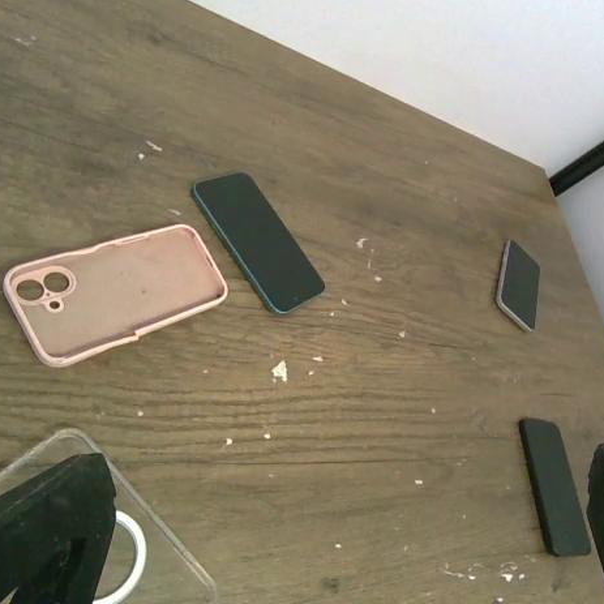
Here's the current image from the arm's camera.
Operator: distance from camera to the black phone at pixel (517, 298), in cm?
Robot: I'd say 69.9 centimetres.
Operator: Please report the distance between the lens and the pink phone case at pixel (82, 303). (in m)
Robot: 0.363 metres.
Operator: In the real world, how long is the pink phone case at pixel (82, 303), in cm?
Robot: My estimate is 15.3 centimetres.
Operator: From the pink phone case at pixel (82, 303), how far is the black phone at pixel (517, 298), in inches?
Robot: The distance is about 21.2 inches.
